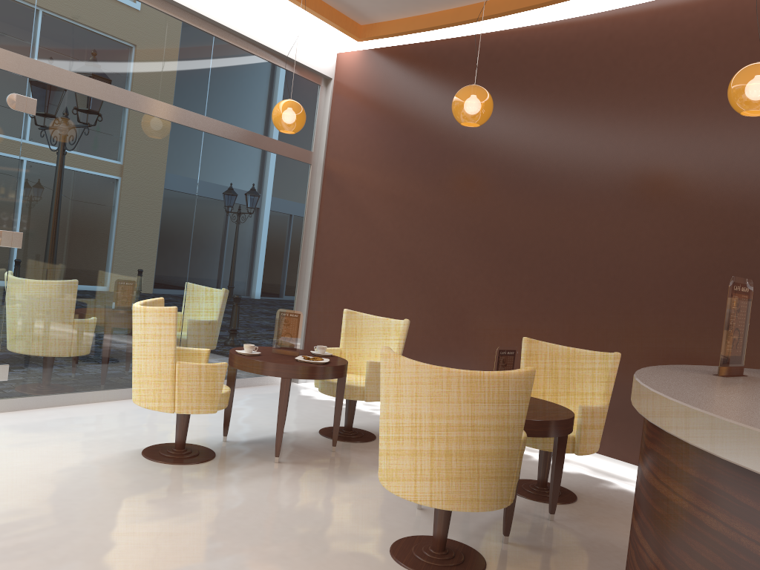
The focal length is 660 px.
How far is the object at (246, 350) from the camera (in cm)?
470.5
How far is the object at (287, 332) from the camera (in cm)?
490.1
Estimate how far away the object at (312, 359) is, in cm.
471.9
